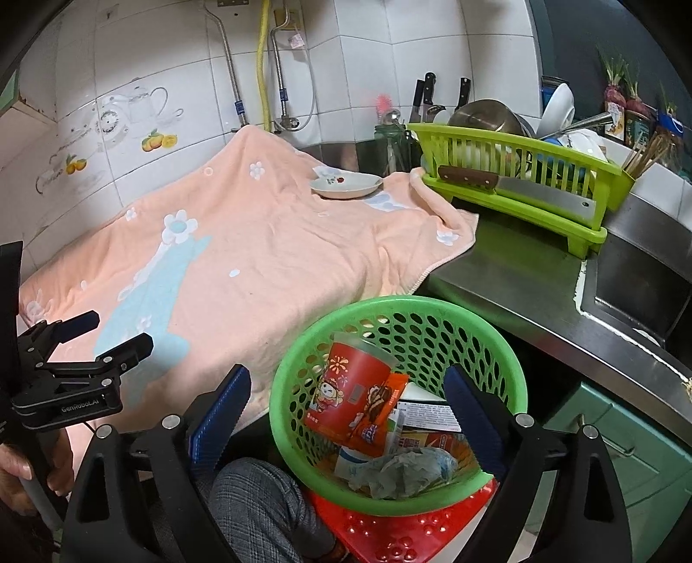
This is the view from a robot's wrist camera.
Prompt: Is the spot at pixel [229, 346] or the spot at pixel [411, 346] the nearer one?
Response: spot at pixel [229, 346]

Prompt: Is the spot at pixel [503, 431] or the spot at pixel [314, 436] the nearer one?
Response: spot at pixel [503, 431]

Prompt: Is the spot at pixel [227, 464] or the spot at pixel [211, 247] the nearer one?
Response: spot at pixel [227, 464]

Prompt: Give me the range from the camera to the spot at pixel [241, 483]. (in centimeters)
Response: 25.9

